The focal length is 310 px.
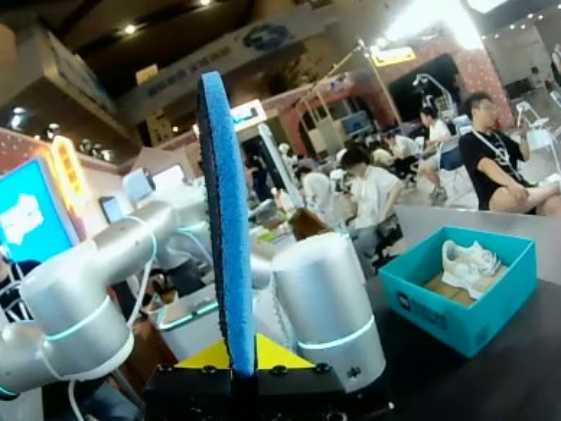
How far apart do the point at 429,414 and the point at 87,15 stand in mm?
6617

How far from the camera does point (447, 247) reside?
0.81 m

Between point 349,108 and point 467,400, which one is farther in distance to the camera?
point 349,108

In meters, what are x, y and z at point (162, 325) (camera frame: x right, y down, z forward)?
(-0.621, 0.612, 1.448)

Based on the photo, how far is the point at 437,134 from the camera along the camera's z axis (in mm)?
3598

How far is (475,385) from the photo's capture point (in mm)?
443

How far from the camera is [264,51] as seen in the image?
20.598ft

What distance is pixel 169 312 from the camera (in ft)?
5.23

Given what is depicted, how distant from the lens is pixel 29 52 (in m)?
3.09

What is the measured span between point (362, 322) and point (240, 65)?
7.03 meters

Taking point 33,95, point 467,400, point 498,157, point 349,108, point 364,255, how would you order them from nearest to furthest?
point 467,400 < point 498,157 < point 364,255 < point 33,95 < point 349,108

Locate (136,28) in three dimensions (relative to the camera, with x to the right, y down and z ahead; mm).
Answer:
(-2938, -3979, 5107)

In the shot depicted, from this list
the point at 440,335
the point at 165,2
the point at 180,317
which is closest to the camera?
the point at 440,335

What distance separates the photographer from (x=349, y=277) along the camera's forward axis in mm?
329

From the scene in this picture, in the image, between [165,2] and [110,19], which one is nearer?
[110,19]

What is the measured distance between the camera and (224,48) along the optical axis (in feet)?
20.64

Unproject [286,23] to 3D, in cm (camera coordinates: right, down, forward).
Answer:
(24.6, -430.6, 606.7)

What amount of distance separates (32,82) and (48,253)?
384.0 centimetres

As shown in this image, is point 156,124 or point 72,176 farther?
point 156,124

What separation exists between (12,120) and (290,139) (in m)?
5.79

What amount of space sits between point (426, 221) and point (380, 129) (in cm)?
529.5

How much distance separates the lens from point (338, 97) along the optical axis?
6.64 meters

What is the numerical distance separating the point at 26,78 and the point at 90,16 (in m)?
1.97
